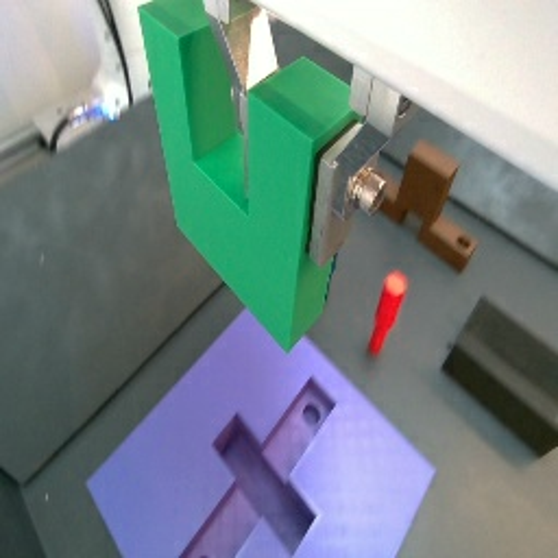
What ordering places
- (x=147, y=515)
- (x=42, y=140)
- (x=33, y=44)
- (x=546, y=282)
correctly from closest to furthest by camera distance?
(x=147, y=515) → (x=546, y=282) → (x=33, y=44) → (x=42, y=140)

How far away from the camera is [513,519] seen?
345 mm

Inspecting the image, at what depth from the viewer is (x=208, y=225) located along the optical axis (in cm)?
19.4

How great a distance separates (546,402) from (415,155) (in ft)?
0.911

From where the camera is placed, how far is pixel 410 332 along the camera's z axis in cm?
45.2

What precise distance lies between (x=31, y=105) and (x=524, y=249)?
0.915 meters

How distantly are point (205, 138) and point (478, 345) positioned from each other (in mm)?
412

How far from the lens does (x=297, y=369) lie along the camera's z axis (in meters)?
0.367

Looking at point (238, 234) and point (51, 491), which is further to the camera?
point (51, 491)

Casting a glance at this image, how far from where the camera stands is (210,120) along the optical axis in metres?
0.173

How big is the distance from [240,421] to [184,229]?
183mm

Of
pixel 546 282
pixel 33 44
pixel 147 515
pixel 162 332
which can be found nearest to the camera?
pixel 147 515

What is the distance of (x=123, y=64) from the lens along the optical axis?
50.5 cm

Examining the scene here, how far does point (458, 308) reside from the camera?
471mm

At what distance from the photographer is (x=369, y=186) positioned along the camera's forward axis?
0.115 metres

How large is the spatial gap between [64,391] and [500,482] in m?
0.479

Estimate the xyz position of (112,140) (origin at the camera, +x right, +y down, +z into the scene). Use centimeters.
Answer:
(-18.7, -12.4, 39.7)

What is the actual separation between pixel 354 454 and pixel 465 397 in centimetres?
17.7

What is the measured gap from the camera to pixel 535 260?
20.14 inches

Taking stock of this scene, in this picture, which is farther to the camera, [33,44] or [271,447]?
[33,44]

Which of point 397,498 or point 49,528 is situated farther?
point 49,528

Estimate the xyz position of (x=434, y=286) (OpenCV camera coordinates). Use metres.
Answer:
(0.234, 0.006, 0.489)

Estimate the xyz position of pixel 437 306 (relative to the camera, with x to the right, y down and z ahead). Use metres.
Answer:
(0.229, 0.026, 0.472)
